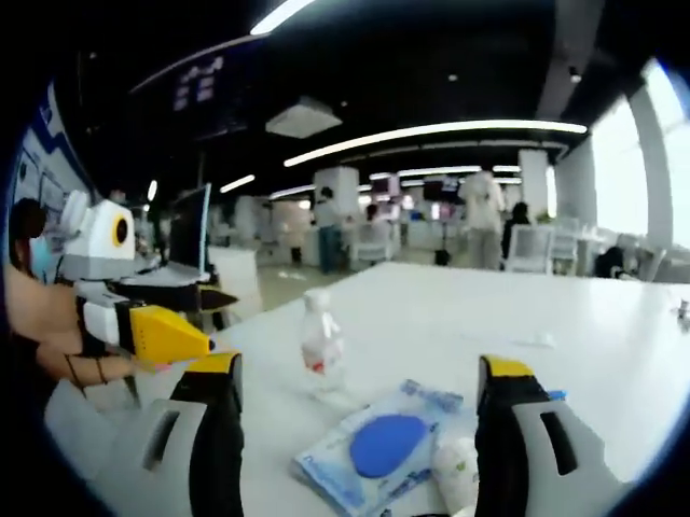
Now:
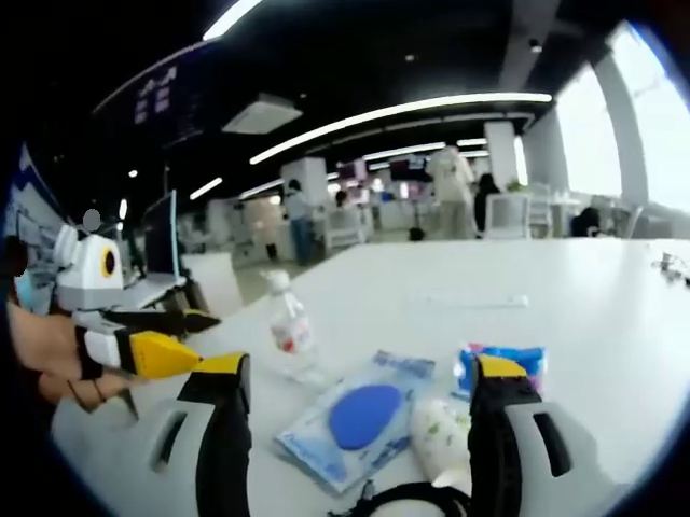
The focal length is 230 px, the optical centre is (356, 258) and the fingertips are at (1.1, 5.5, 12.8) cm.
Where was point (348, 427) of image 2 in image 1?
[370, 454]
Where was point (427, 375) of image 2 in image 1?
[454, 409]
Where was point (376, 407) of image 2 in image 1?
[400, 437]
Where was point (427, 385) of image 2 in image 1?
[454, 419]
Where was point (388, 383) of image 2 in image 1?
[415, 415]
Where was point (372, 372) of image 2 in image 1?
[399, 400]
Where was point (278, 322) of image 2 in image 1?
[310, 341]
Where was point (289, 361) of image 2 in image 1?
[315, 380]
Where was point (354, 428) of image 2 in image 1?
[375, 455]
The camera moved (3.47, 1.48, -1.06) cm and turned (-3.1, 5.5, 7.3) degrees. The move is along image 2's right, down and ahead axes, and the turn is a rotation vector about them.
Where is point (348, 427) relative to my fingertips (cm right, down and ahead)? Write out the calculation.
In image 1: (370, 454)
Lens distortion: too large to triangulate
Estimated depth: about 21.6 cm
Right of the camera: about -1.0 cm
Down from the camera: about 19.9 cm
From the fingertips = (right, down, depth) - fingertips = (-1.0, 19.9, 21.6) - (1.1, 5.5, 12.8) = (-2.1, 14.4, 8.8) cm
If I closed now, would that point be between the fingertips? no
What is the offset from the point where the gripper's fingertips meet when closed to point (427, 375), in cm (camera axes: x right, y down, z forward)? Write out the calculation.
In image 1: (454, 409)
Lens distortion: too large to triangulate
Estimated depth: about 27.4 cm
Right of the camera: about 9.6 cm
Down from the camera: about 16.1 cm
From the fingertips = (right, down, depth) - fingertips = (9.6, 16.1, 27.4) - (1.1, 5.5, 12.8) = (8.5, 10.6, 14.6) cm
If I closed now, would that point be between the fingertips? no
